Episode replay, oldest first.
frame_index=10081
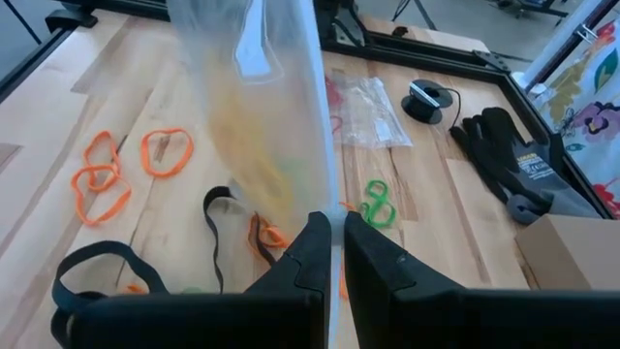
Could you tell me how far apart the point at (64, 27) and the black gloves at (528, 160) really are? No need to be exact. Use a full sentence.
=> The actual distance between the point at (64, 27) and the black gloves at (528, 160) is close to 27 inches.
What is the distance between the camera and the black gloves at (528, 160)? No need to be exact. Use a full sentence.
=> In this image, the depth of the black gloves at (528, 160) is roughly 17 inches.
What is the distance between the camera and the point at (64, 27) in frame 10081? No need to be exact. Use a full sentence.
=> Relative to the camera, the point at (64, 27) in frame 10081 sits at a depth of 18 inches.
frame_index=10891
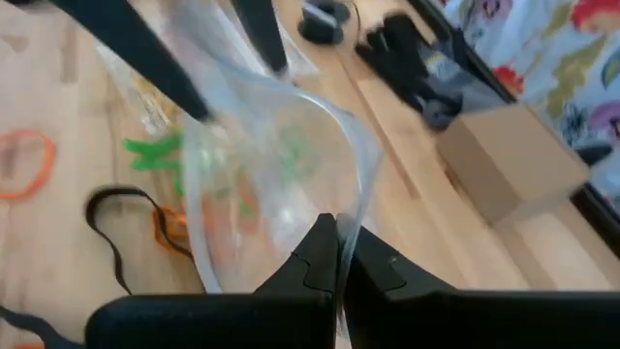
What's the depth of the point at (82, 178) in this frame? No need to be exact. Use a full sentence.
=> Judging by eye, the point at (82, 178) is 11 inches from the camera.
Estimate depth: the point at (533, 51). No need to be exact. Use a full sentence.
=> The distance from the camera to the point at (533, 51) comes out to 43 inches.
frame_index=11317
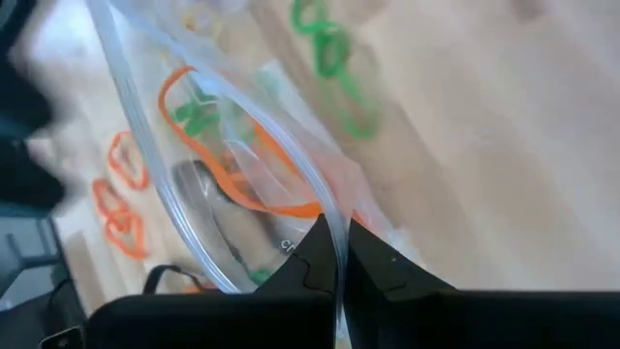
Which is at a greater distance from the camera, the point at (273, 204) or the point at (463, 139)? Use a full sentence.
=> Of the two, the point at (273, 204) and the point at (463, 139), the farther is the point at (273, 204).
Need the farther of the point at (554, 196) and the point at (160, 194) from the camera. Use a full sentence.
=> From the camera's viewpoint, the farther of the point at (554, 196) and the point at (160, 194) is the point at (160, 194).
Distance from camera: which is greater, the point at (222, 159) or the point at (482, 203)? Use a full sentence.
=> Out of the point at (222, 159) and the point at (482, 203), the one further from the camera is the point at (222, 159).
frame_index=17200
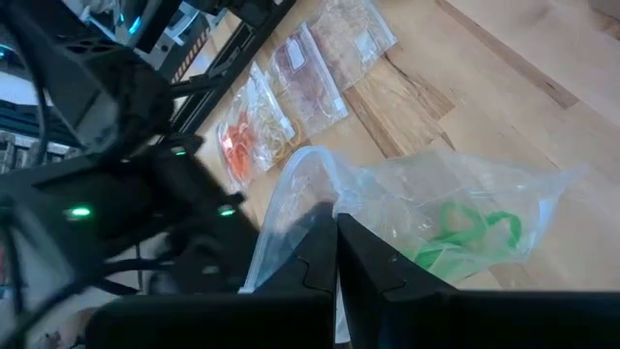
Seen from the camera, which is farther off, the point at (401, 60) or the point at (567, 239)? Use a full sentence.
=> Between the point at (401, 60) and the point at (567, 239), the more distant from the lens is the point at (401, 60).
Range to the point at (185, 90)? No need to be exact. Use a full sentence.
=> In camera coordinates, the point at (185, 90) has a depth of 21 inches.
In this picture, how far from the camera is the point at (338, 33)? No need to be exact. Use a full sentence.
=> Judging by eye, the point at (338, 33) is 17 inches from the camera.
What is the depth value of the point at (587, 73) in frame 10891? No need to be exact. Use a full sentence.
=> The distance from the camera to the point at (587, 73) in frame 10891 comes out to 38 inches.
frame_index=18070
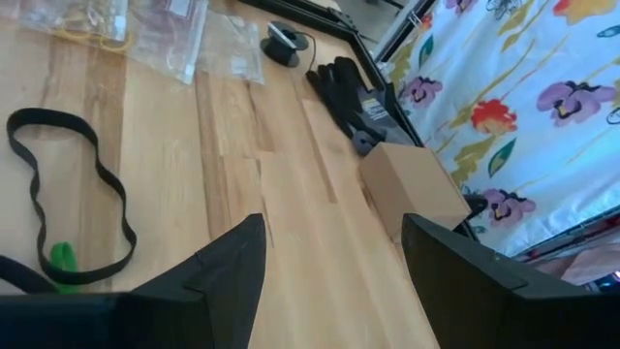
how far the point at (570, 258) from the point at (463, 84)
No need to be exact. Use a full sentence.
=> In the real scene, the point at (570, 258) and the point at (463, 84) are separated by 33 inches, point to point.
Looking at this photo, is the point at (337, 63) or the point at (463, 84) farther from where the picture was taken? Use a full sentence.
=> Ranking the point at (337, 63) and the point at (463, 84) by depth, the farther comes out as the point at (463, 84).
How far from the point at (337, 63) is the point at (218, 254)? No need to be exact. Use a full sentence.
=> The direct distance between the point at (218, 254) and the point at (337, 63) works out to 19 inches.
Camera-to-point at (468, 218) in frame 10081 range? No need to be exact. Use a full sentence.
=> Seen from the camera, the point at (468, 218) in frame 10081 lies at a depth of 15 inches.
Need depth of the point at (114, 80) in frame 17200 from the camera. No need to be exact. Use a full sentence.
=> The point at (114, 80) in frame 17200 is at a depth of 8 inches.
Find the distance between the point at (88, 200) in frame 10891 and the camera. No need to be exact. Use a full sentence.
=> The estimated depth of the point at (88, 200) in frame 10891 from the camera is 10 inches.
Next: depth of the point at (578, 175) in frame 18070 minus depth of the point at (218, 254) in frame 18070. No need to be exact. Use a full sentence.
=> The extra depth of the point at (578, 175) in frame 18070 over the point at (218, 254) in frame 18070 is 34 inches.
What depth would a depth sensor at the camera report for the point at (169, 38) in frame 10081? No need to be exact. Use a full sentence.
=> Along the camera's viewing axis, the point at (169, 38) in frame 10081 is 19 inches out.
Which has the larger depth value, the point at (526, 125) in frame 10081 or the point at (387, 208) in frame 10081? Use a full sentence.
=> Between the point at (526, 125) in frame 10081 and the point at (387, 208) in frame 10081, the one lying at greater depth is the point at (526, 125) in frame 10081.
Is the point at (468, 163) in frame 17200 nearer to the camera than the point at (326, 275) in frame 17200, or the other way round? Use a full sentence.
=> In the depth comparison of the point at (326, 275) in frame 17200 and the point at (468, 163) in frame 17200, the closer one is the point at (326, 275) in frame 17200.
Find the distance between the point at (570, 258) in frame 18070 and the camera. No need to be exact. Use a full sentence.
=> Looking through the camera, the point at (570, 258) in frame 18070 is about 51 inches away.
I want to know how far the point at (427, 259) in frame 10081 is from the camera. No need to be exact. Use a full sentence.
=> From the lens, the point at (427, 259) in frame 10081 is about 13 inches away.
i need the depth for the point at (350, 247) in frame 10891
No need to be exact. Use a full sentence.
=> Along the camera's viewing axis, the point at (350, 247) in frame 10891 is 3 inches out.
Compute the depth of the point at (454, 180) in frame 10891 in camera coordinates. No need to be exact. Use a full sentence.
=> The z-distance from the camera to the point at (454, 180) in frame 10891 is 14 inches.
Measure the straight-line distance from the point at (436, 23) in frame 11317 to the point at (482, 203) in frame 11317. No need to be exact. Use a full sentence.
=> Measured point to point, the point at (436, 23) in frame 11317 and the point at (482, 203) in frame 11317 are 5 inches apart.
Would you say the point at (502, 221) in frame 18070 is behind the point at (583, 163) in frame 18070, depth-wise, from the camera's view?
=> Yes.
